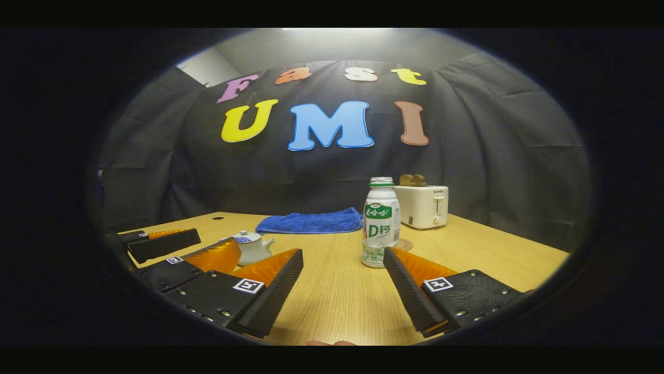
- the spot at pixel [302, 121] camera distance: 22.8 inches.
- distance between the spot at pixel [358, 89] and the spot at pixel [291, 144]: 17.3 inches.
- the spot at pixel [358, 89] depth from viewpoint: 21.2 inches.
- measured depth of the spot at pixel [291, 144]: 23.7 inches.
